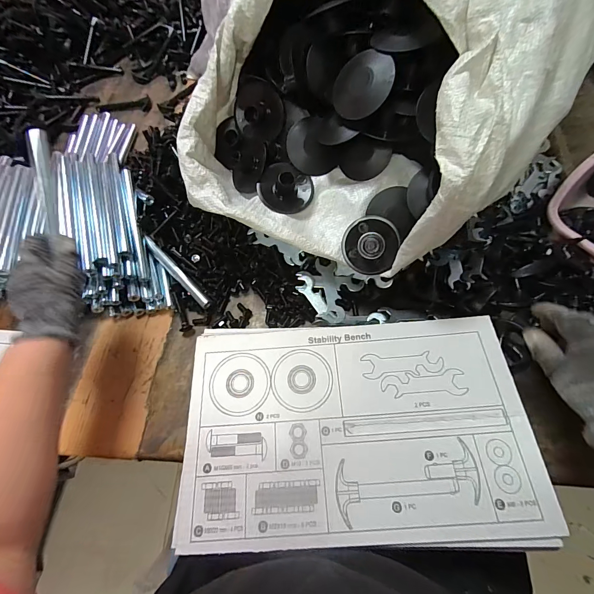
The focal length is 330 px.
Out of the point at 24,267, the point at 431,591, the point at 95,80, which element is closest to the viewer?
the point at 431,591

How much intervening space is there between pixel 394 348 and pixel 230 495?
0.244 meters

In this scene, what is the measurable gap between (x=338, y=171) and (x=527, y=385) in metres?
0.359

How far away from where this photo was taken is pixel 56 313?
12.63 inches

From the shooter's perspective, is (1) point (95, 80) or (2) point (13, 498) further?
(1) point (95, 80)

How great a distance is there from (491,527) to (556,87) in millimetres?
435

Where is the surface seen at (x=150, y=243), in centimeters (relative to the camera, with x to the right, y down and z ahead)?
(-21.4, -7.9, 48.1)

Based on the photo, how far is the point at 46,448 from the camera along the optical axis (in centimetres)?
29.2

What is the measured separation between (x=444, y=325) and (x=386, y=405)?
0.131m

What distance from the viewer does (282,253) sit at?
462 millimetres

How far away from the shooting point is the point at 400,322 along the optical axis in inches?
16.87

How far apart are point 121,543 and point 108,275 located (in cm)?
84.0

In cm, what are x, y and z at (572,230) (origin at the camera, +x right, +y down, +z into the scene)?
(36.4, -8.8, 43.5)

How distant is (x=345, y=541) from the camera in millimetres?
313

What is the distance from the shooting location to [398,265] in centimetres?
38.5

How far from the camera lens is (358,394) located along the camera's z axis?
37.9 cm

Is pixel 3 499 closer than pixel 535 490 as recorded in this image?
Yes

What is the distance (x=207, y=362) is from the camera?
0.406 meters

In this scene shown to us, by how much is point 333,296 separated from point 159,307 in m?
0.251

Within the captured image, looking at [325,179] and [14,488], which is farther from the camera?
[325,179]

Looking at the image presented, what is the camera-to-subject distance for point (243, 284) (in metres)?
0.481

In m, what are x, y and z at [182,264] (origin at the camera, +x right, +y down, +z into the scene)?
(-0.165, -0.048, 0.476)

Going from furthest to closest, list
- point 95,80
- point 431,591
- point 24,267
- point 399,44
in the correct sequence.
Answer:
1. point 95,80
2. point 399,44
3. point 24,267
4. point 431,591
